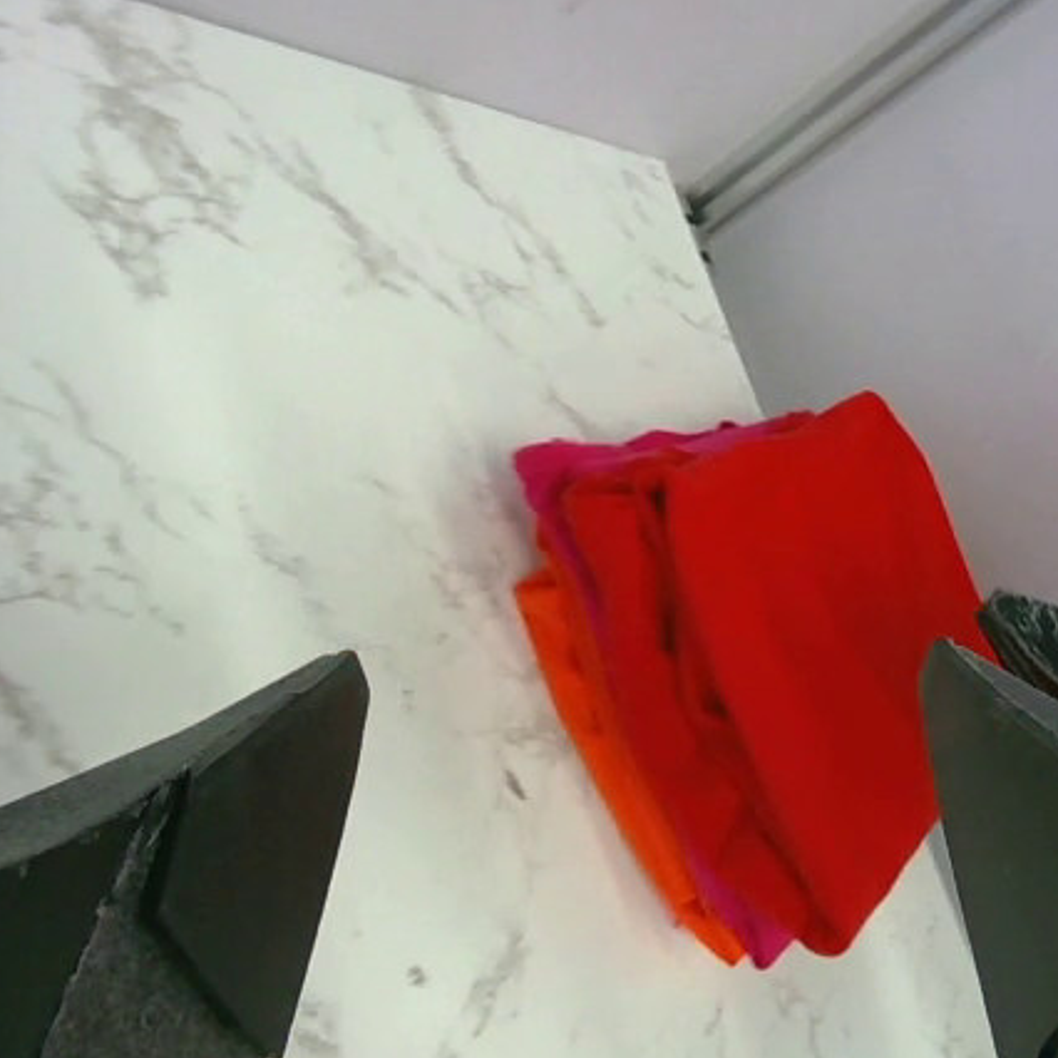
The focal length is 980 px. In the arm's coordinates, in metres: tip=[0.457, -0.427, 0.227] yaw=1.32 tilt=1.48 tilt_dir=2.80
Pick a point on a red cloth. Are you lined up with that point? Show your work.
Red cloth: at (781, 574)
Going straight down, the gripper lands at: (143, 907)
Error right in the picture ≈ 0.199 m
Error up in the picture ≈ 0.156 m
Picture right, in the arm's axes = (cos(yaw), sin(yaw)) = (cos(1.32), sin(1.32)) = (0.248, 0.969)
Picture up, in the arm's axes = (-sin(yaw), cos(yaw)) = (-0.969, 0.248)
Move = error right × picture right + error up × picture up = 0.199 × (0.248, 0.969) + 0.156 × (-0.969, 0.248) = (-0.102, 0.232) m
New position = tip + move = (0.457, -0.427) + (-0.102, 0.232) = (0.355, -0.195) m
Distance to move = √((-0.102)² + 0.232²) = 0.253 m
Lined up (within 0.02 m)? 0.253 ≥ 0.02, so no
